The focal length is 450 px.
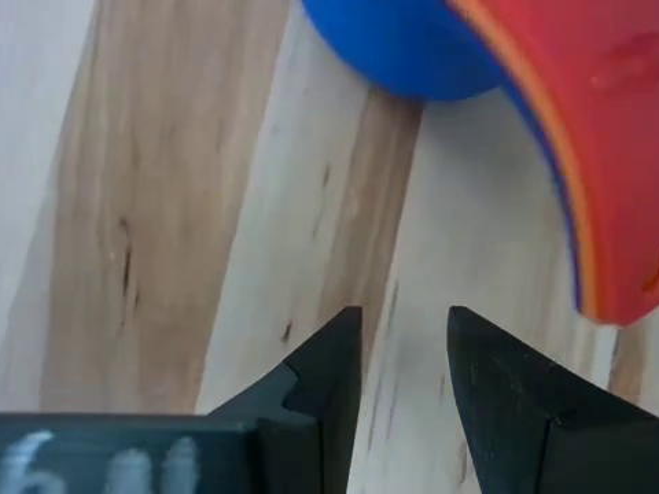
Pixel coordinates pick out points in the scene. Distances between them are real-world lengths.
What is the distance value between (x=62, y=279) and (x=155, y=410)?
0.04 meters

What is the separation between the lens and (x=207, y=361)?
0.382 ft

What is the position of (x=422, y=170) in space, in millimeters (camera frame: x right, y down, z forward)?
(28, -22, 129)

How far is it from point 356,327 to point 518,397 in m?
0.04

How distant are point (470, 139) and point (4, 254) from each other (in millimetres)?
124

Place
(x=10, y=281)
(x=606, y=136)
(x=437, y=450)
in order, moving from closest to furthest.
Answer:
1. (x=606, y=136)
2. (x=10, y=281)
3. (x=437, y=450)

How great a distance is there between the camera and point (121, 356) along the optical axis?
112 millimetres

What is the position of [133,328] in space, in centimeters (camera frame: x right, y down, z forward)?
(-4.7, 2.0, 11.3)

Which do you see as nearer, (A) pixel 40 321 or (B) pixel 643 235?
(B) pixel 643 235

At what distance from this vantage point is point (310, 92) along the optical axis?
0.12m

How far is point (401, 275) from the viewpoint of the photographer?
0.420 feet

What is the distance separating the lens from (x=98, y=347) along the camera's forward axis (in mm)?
111

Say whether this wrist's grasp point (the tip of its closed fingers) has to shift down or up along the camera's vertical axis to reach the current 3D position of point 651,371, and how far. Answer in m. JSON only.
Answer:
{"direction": "down", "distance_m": 0.025}

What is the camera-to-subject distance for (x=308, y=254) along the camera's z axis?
0.400 ft

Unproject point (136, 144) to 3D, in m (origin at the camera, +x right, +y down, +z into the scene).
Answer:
(-0.047, -0.025, 0.113)

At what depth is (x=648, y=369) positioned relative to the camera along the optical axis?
149mm

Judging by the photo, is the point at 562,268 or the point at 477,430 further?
the point at 562,268

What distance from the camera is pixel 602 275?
0.09 m

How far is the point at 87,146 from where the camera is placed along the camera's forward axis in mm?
111

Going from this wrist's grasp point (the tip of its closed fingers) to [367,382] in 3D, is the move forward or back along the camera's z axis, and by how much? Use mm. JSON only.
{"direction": "forward", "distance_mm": 18}

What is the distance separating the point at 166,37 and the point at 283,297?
2.81 inches

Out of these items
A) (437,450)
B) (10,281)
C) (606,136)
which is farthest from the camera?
(437,450)

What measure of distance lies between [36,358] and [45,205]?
36 millimetres

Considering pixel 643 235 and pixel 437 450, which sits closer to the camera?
pixel 643 235

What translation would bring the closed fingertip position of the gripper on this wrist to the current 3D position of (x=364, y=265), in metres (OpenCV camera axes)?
(-0.010, -0.015, 0.018)

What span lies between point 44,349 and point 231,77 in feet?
0.26

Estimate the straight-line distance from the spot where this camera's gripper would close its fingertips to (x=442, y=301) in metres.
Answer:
0.03
